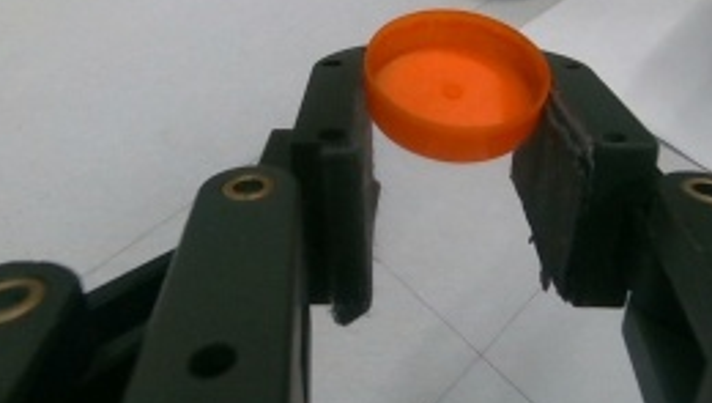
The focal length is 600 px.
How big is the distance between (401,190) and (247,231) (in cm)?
11.9

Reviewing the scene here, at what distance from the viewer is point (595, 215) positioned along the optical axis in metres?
0.084

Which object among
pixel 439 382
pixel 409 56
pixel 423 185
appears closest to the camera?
pixel 409 56

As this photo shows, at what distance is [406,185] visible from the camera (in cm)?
18.9

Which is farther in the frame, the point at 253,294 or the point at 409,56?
the point at 409,56

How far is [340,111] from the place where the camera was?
0.090 metres

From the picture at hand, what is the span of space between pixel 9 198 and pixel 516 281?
0.152 metres

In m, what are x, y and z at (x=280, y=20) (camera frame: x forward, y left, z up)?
(0.231, 0.029, 0.071)

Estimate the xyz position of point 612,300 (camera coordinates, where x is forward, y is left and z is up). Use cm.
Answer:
(9.0, -4.0, -1.5)

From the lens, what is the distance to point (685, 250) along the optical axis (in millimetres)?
67

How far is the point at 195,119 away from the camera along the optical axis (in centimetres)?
20.4

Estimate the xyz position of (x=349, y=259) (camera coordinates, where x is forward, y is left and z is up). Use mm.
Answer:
(88, 1, -8)

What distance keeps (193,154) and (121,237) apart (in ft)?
0.110

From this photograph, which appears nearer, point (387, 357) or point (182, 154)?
point (387, 357)

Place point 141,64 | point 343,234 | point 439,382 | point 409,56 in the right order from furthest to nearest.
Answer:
point 141,64 > point 439,382 > point 409,56 > point 343,234

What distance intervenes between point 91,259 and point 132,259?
0.011 meters

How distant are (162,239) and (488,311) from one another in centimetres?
9.6

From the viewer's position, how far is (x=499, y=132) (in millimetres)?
96

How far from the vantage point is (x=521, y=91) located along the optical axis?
0.105 metres

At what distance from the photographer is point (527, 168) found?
107 millimetres

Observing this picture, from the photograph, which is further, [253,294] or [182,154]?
[182,154]

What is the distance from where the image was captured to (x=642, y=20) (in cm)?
23.2
